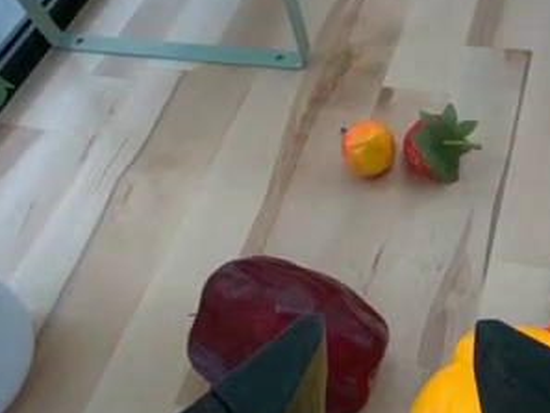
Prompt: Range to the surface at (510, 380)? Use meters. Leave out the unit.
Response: 0.083

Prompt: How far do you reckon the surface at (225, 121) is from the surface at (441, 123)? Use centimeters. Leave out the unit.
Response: 14.8

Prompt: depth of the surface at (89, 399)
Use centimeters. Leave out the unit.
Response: 30.7

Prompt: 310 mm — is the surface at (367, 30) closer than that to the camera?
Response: no

